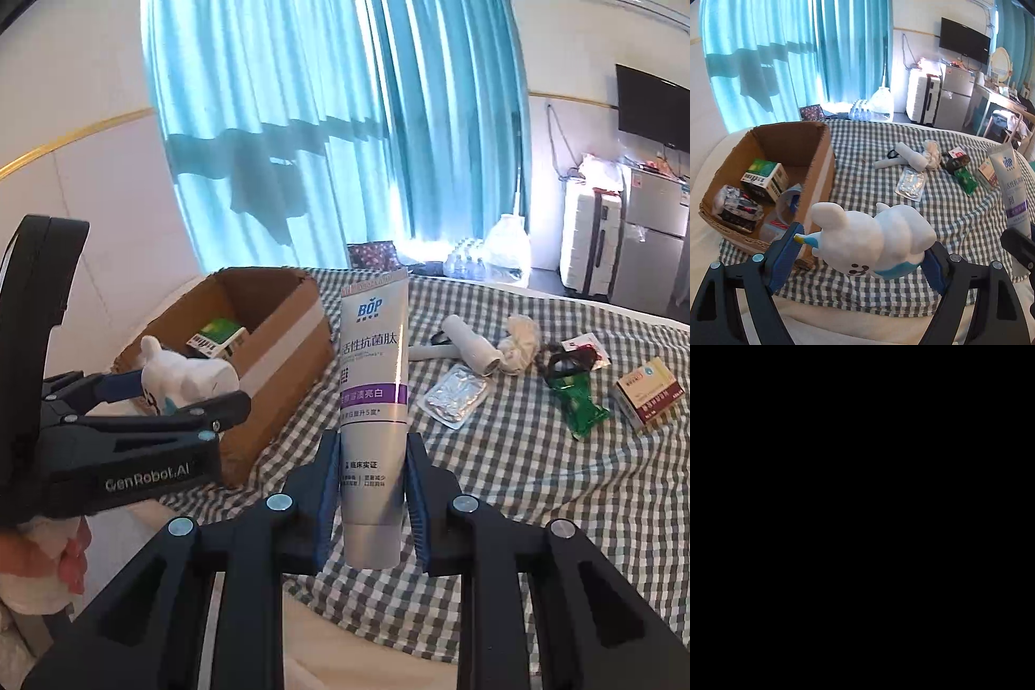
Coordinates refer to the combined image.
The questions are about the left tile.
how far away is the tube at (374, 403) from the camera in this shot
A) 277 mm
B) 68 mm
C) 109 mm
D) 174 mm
C
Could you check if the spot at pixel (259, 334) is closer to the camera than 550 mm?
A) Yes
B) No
A
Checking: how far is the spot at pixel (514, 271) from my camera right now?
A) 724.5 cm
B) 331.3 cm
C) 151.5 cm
C
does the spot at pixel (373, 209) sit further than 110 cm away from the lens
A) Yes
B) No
A
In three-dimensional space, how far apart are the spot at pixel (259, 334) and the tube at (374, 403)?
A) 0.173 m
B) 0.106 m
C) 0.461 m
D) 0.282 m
D
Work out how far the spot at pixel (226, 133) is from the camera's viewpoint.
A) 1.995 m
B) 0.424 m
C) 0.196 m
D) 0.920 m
D
